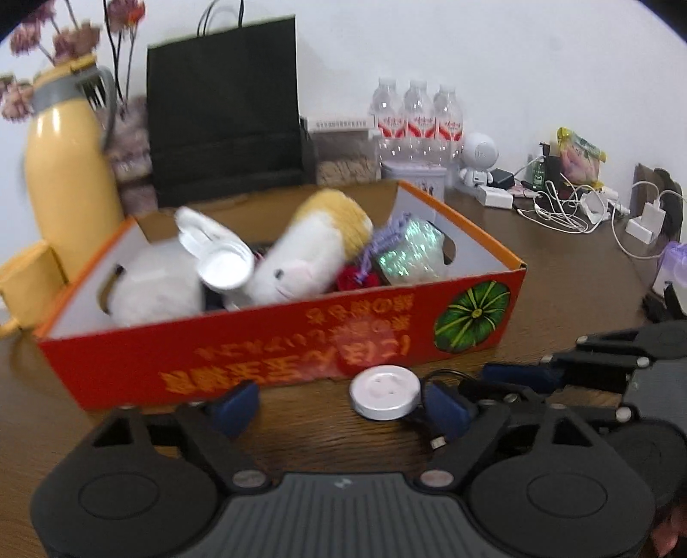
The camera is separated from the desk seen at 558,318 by 25.9 cm.
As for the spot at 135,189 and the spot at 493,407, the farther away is the spot at 135,189.
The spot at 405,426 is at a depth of 17.7 cm.
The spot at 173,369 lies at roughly 16.4 cm from the camera.
